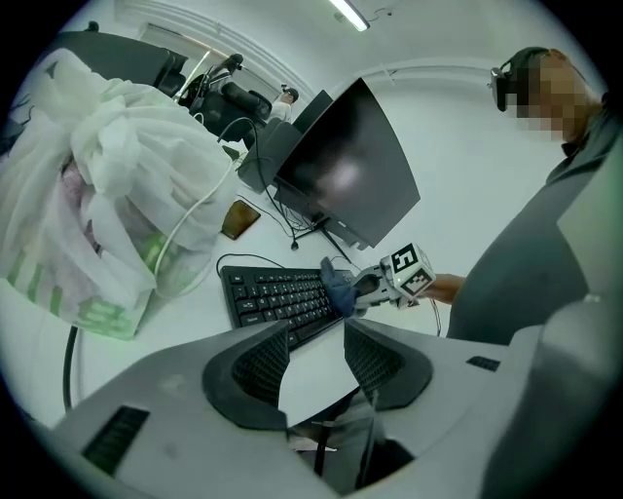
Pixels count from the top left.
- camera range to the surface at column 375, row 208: 0.56 meters
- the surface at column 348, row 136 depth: 0.34 meters
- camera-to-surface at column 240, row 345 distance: 0.07 meters
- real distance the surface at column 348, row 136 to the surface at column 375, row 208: 0.30 meters
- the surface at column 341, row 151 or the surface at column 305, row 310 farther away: The surface at column 341, row 151
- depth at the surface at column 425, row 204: 0.97 meters
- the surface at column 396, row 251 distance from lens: 0.28 meters
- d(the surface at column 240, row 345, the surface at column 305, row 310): 0.18 meters
